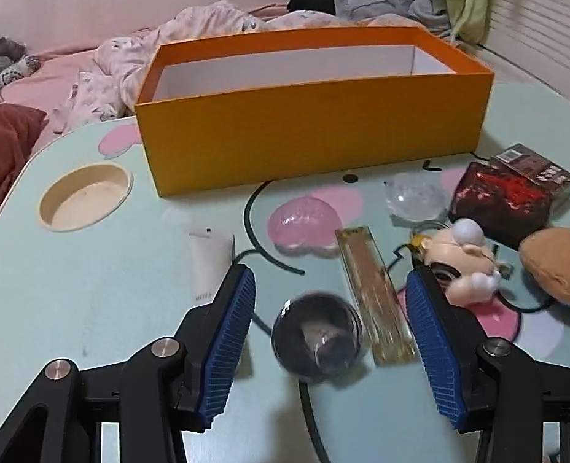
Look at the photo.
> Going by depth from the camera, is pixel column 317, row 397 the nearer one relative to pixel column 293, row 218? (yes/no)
yes
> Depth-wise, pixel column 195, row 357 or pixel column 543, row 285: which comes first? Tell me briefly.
Pixel column 195, row 357 is closer to the camera.
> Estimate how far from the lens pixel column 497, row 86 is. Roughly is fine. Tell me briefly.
About 369 mm from the camera.
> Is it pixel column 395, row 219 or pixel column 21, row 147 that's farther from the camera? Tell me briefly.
Looks like pixel column 21, row 147.
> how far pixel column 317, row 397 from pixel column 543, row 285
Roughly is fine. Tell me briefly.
Estimated: 110 mm.
